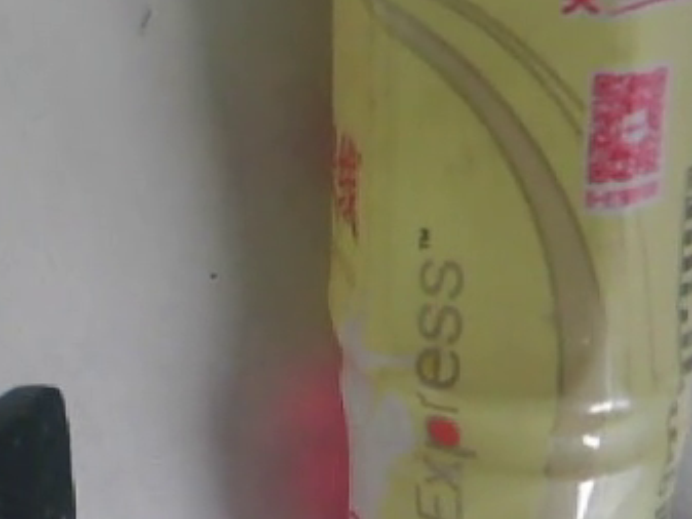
the spot at (81,419) further than 0.26 metres from cam
Answer yes or no.
Answer:
No.
So how far away from us is the spot at (77,40) in this picture? I need it in m. Just the number.
Answer:
0.157
I want to know how far the yellow-green bottle at pixel (539,243) is from the camera. I need it in m. Just the number.
Answer:
0.141
Estimate the distance between the camera and the spot at (440,204). I need it in m. Just the number.
Answer:
0.144
Work out how far the spot at (382,56) is from the camera's viewpoint. I need it in m. Just the number.
Answer:
0.142
Can you measure the spot at (81,419) to the yellow-green bottle at pixel (539,243)? I need it in m. Just the number.
Answer:
0.086
